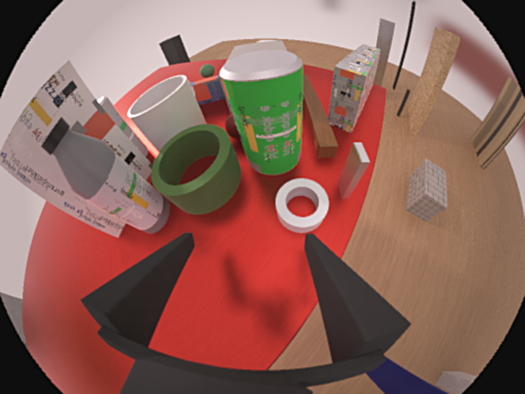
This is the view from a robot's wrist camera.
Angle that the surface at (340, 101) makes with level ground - 90 degrees
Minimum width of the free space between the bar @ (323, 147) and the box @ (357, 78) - 0.5cm
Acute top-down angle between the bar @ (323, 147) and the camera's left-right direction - 90 degrees
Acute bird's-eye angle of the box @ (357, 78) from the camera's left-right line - 55 degrees
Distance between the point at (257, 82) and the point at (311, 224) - 12.1cm
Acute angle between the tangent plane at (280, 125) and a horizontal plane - 90 degrees
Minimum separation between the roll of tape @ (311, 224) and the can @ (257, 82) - 2.1cm
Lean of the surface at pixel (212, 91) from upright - 0 degrees
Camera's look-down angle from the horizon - 62 degrees
